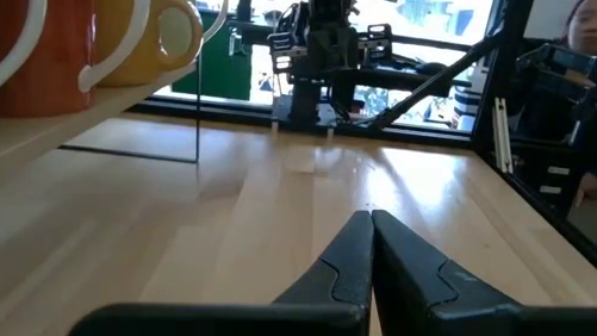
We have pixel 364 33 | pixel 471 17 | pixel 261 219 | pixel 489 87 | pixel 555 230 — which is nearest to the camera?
pixel 261 219

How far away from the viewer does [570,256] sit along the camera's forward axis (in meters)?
0.44

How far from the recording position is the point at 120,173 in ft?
1.73

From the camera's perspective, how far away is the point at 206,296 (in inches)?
13.21

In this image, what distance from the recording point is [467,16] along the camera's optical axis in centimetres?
319.3

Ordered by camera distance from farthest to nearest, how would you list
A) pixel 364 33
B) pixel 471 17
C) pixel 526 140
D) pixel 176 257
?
pixel 471 17 > pixel 526 140 > pixel 364 33 > pixel 176 257

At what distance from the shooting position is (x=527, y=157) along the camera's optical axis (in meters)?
0.77

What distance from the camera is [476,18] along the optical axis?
10.463ft

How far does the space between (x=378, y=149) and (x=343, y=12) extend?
263 millimetres

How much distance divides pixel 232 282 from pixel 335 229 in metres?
0.14

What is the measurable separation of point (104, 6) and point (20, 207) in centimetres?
25.1

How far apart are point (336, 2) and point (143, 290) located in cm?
44.3

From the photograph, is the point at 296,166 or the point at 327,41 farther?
the point at 296,166

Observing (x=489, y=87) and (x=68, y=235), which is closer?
(x=68, y=235)

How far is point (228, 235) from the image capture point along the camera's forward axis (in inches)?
16.47

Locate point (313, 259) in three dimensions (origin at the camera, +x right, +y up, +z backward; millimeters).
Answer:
(17, -92, -393)

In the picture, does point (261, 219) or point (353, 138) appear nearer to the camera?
point (261, 219)

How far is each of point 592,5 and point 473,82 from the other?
82.4cm

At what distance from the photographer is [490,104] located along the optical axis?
2.382 feet

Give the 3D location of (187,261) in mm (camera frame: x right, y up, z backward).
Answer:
(-103, -88, -375)

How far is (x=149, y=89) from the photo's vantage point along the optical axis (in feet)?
1.23

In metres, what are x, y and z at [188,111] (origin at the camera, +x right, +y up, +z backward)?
(-0.214, 0.112, -0.777)

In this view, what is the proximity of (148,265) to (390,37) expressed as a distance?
460 millimetres
